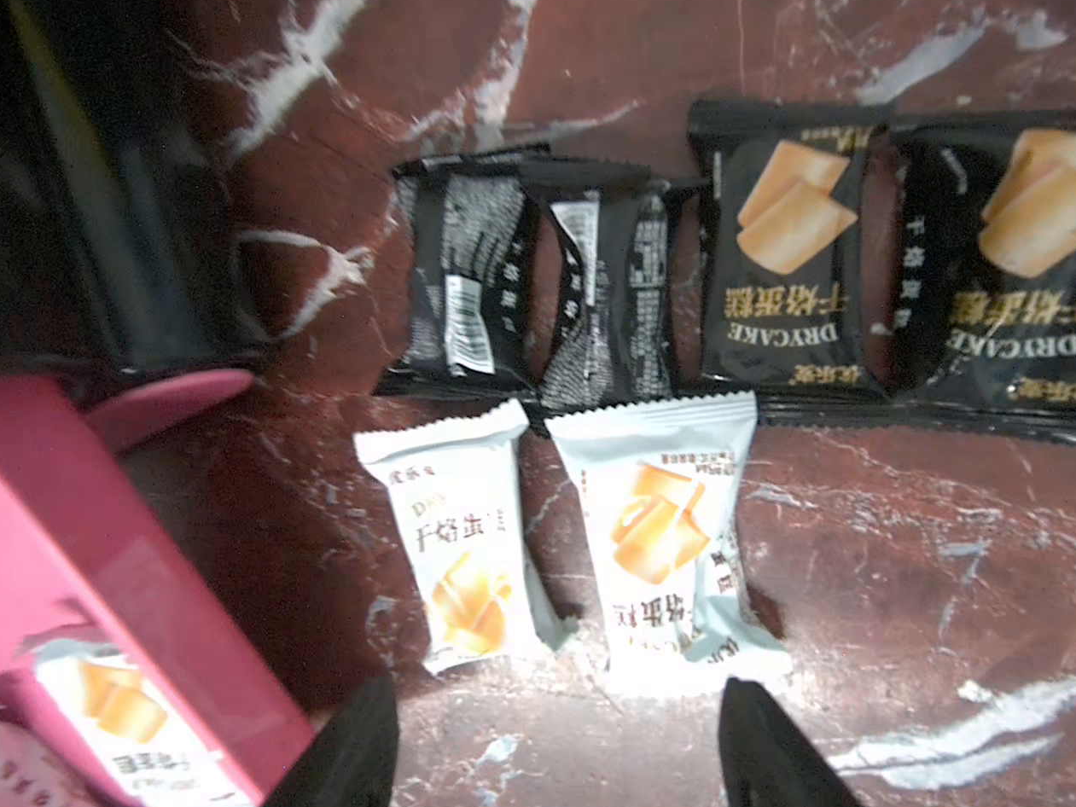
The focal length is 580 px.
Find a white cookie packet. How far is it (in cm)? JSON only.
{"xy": [651, 459], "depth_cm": 16.1}
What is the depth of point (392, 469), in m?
0.176
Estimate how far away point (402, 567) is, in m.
0.212
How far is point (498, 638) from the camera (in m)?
0.179
